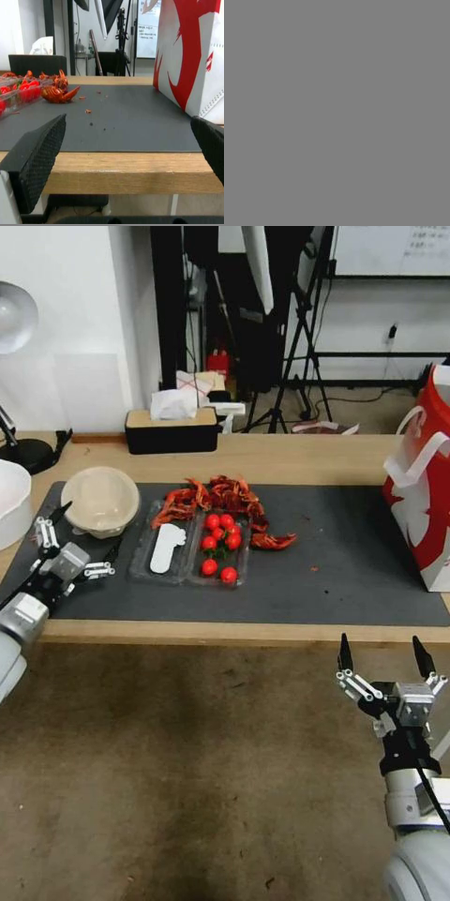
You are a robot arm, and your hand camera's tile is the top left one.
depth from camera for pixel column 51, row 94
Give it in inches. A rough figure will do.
14 in
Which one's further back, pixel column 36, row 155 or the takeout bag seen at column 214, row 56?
the takeout bag seen at column 214, row 56
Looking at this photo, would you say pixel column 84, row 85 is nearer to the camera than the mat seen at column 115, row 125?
nope
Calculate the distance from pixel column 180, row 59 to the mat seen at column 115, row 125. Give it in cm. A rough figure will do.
18 cm
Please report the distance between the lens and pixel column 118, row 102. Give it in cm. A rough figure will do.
36 cm
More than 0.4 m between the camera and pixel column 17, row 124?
nope
